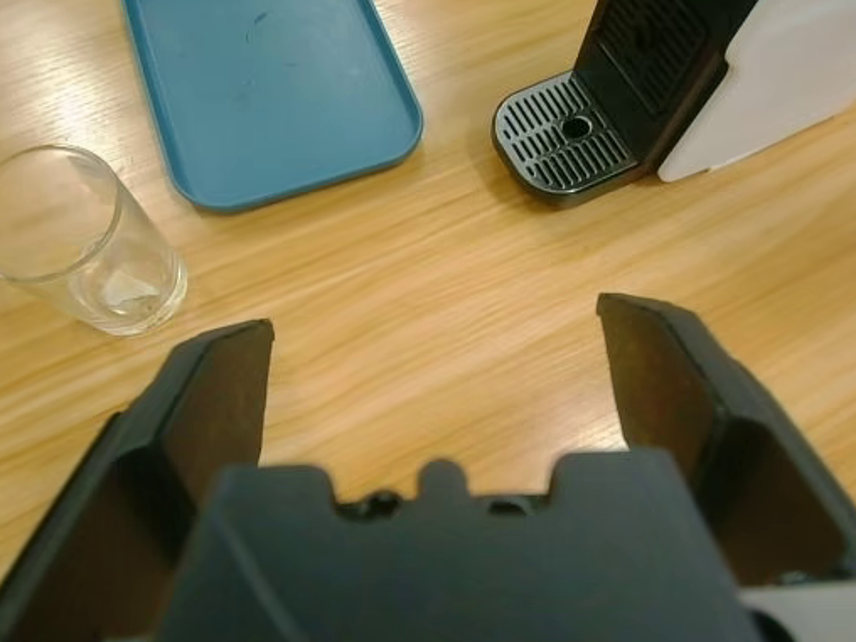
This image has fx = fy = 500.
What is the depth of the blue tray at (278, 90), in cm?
35.4
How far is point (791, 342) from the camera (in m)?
0.318
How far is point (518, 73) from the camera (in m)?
0.369
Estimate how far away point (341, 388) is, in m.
0.296
